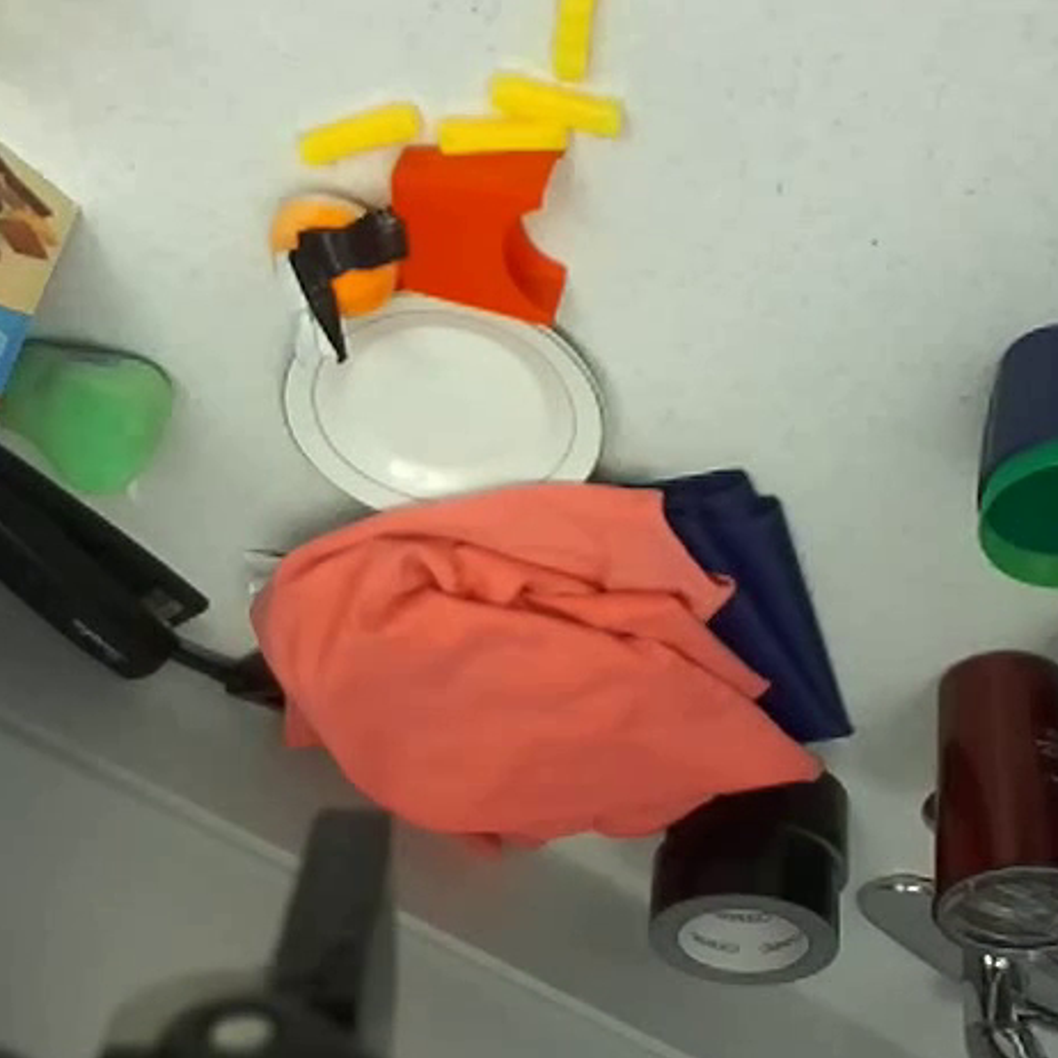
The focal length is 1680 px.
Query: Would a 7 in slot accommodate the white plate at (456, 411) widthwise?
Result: Yes.
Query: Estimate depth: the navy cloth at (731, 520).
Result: It's roughly 83.4 cm from the lens.
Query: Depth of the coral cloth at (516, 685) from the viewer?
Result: It's roughly 89.8 cm from the lens.
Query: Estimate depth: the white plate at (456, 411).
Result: Around 79.6 cm.
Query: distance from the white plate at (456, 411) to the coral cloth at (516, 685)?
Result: Looks like 17.0 cm.
